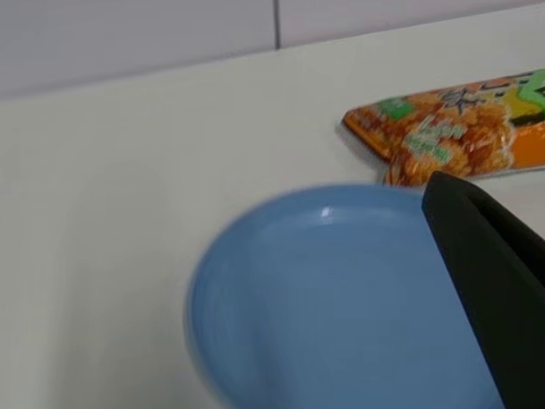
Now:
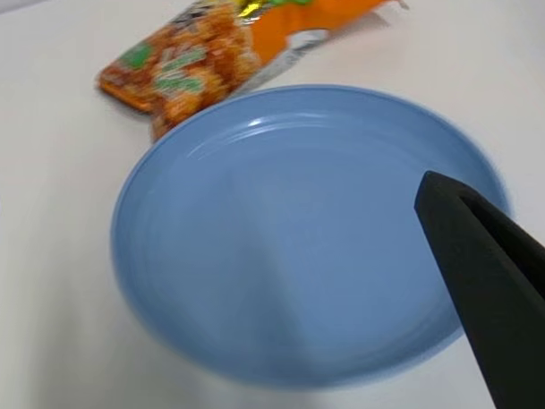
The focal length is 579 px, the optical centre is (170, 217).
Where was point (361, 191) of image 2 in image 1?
[406, 316]
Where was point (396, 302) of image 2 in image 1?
out of view
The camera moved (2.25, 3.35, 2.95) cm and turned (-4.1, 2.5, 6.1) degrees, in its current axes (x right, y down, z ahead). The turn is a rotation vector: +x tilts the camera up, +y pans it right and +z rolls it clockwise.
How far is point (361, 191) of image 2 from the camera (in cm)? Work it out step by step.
In image 1: (406, 316)
Lens distortion: small
Without the rotation = (406, 316) rotated by (4.1, -2.5, -6.1) degrees = (382, 249)
Parallax in y = 249 − 191 = 58 px
Pixels from centre = 249 − 217 = 32 px
Depth = (focal length × move down − pixels from centre × move ahead) / parallax = (579 × 3.35 − 32 × 2.95) / 58 = (1939.65 − 94.4) / 58 = 1845.25 / 58 = 31.8 cm
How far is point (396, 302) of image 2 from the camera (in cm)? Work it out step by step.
In image 1: out of view, so can't triangulate
Estimated depth ≈ 26.7 cm
